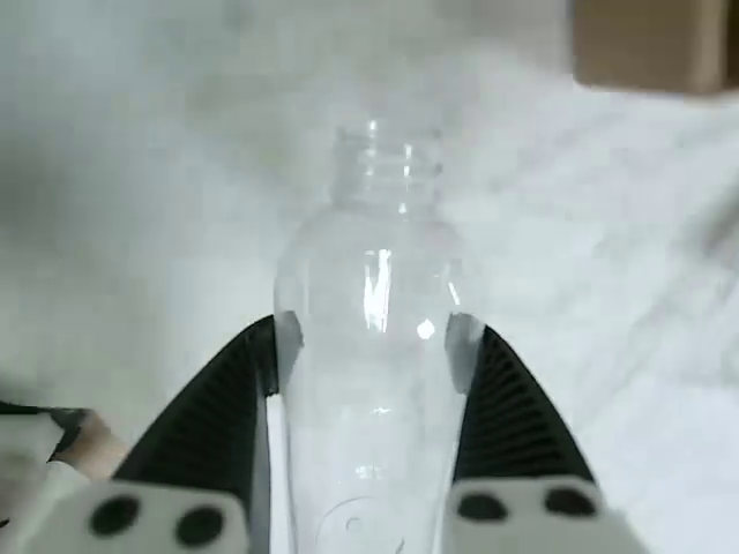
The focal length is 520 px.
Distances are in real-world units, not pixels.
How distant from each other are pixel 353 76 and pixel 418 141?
26 millimetres

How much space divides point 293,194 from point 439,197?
0.146 ft

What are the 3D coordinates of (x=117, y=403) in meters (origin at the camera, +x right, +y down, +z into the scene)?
(-0.089, 0.043, 0.178)

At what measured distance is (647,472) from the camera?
211 millimetres

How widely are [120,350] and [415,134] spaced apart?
0.12m

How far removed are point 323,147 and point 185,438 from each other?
0.09 metres

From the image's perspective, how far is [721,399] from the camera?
20.3cm

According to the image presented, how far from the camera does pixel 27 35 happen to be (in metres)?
0.13

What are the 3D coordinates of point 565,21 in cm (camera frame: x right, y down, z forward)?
(5.2, -7.2, 14.6)

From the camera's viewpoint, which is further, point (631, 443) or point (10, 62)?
point (631, 443)

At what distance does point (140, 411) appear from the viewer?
0.18 m

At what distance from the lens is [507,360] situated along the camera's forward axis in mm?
119

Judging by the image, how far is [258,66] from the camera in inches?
5.59

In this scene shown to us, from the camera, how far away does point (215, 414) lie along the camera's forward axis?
0.10 metres

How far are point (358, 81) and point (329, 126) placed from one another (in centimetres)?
1.5

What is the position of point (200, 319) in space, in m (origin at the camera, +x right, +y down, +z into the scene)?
(-0.058, 0.013, 0.167)

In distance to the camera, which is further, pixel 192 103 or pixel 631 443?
pixel 631 443

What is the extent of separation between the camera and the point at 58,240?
153mm

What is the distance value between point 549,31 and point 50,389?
19.3 centimetres

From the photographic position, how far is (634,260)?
177mm
